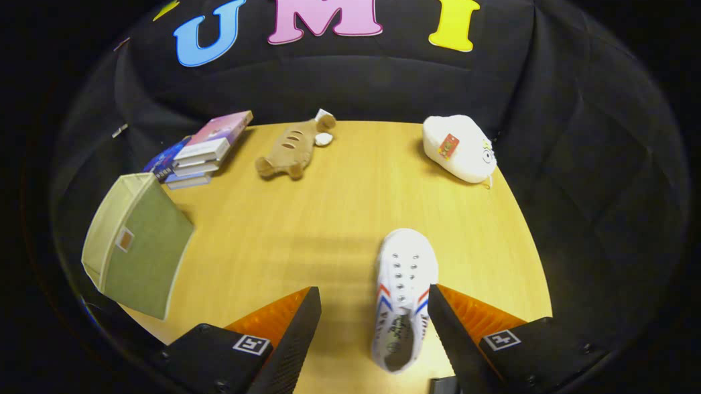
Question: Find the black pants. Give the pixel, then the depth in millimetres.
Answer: No black pants visible

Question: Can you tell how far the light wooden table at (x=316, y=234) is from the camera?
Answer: 368 millimetres

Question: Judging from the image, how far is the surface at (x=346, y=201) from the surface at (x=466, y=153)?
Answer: 257 millimetres

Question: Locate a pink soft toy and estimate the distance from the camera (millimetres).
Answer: Not in frame

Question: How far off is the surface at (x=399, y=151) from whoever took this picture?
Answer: 535 millimetres

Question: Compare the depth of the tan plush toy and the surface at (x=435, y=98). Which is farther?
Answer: The surface at (x=435, y=98)

